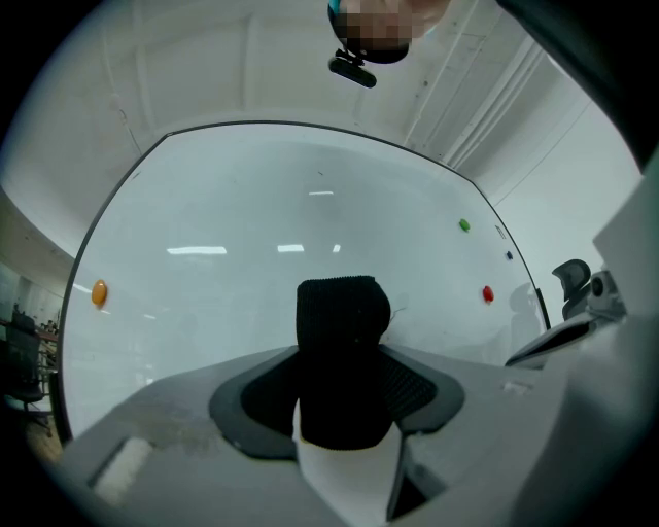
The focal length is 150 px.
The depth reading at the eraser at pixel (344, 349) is 8 centimeters.
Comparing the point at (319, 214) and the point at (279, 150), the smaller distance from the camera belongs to the point at (319, 214).
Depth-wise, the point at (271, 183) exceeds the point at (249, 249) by 5 centimeters.
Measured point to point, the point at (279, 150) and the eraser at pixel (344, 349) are 31 centimeters apart.
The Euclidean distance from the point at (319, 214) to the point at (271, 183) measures 8 centimeters.
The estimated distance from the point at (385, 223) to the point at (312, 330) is 17 centimeters.
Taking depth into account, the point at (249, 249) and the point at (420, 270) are 20 centimeters apart.
